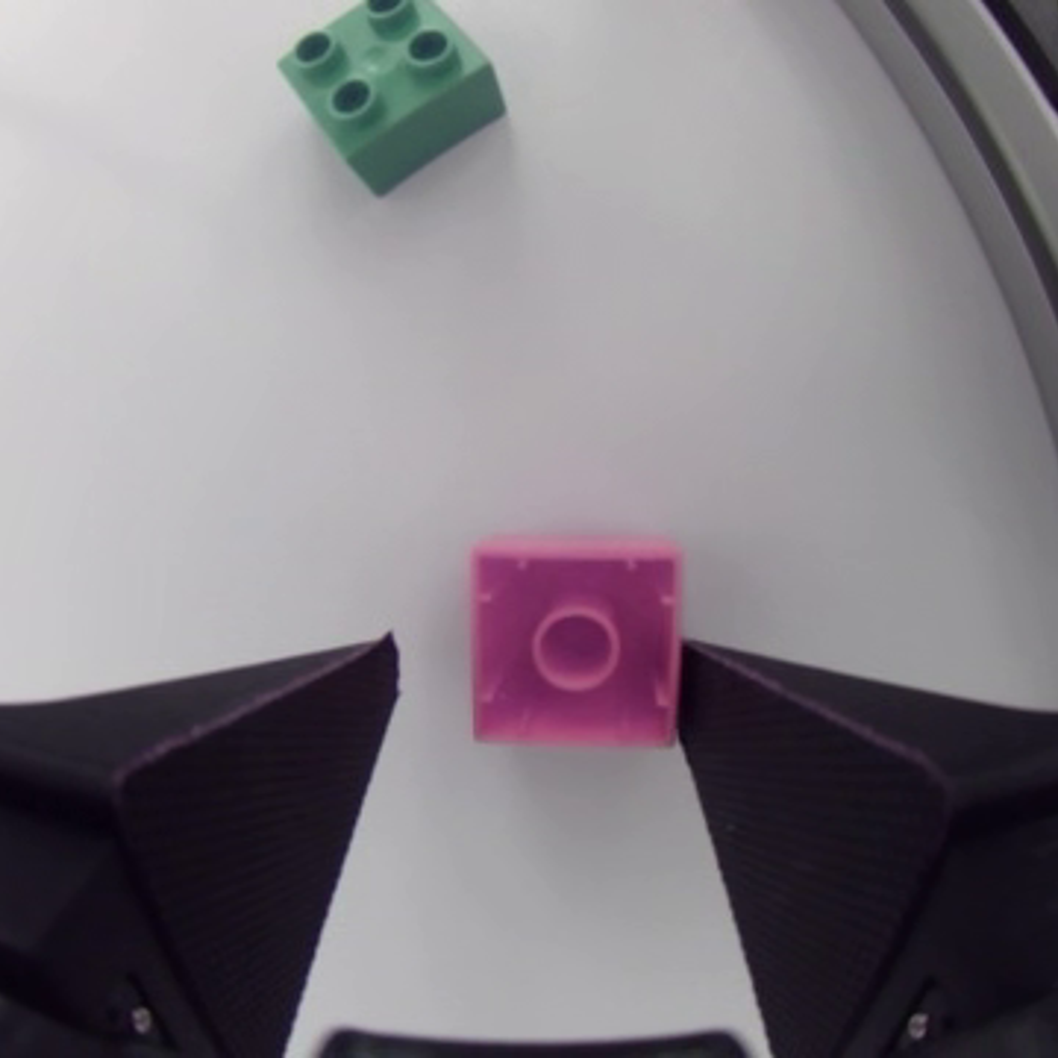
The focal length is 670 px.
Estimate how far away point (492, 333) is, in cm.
11.9
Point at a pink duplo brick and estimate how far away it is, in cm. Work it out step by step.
Pixel: (574, 592)
Edge pixels: (474, 642), (677, 642)
Apparent span = 677 − 474 = 203 px
Actual span ≈ 3.0 cm
Distance = focal length × actual span / apparent span = 670 × 3.0 / 203 = 9.9 cm
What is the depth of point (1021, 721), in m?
0.05
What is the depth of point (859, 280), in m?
0.11
